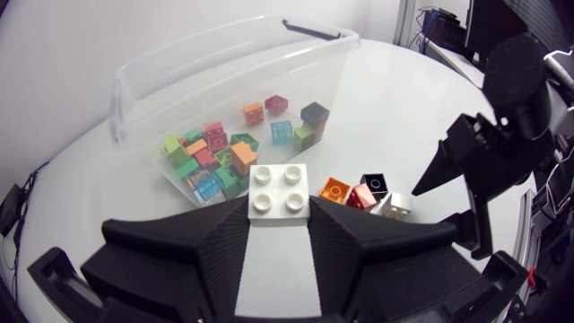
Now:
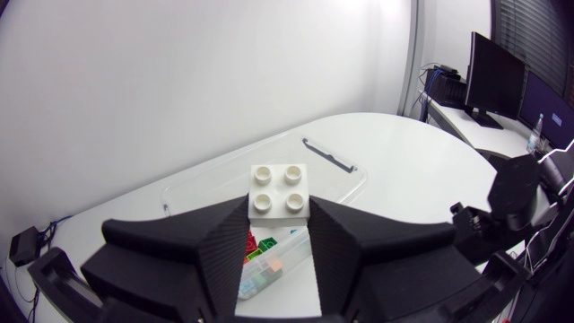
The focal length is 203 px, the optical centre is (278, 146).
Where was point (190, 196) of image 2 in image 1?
[148, 75]
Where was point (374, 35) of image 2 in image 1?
out of view
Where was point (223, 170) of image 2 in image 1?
[188, 45]
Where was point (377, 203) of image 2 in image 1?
[375, 108]
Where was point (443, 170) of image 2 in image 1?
[445, 93]
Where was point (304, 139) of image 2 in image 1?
[284, 19]
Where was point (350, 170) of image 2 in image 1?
[337, 38]
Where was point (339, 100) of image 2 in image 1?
[330, 23]
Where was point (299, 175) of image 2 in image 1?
moved
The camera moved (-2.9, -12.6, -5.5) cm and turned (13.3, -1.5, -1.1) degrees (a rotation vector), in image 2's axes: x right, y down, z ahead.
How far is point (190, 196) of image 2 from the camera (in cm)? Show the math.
Match in image 1: (148, 75)
Lens distortion: too large to triangulate
Estimated depth ~ 30.3 cm
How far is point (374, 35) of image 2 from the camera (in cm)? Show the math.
Match in image 1: out of view, so can't triangulate
Estimated depth ~ 83.6 cm
